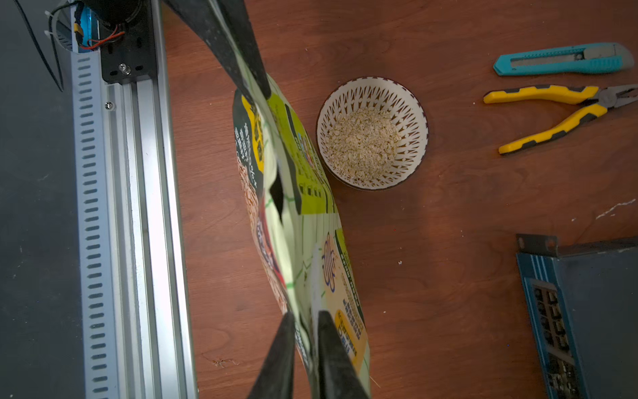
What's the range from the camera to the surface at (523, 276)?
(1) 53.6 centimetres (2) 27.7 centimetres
2
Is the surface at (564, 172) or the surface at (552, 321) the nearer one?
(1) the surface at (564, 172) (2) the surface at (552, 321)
2
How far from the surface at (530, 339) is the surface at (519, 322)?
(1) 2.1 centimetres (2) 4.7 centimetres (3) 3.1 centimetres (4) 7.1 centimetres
1
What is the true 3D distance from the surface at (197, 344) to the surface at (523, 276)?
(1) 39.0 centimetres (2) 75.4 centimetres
1
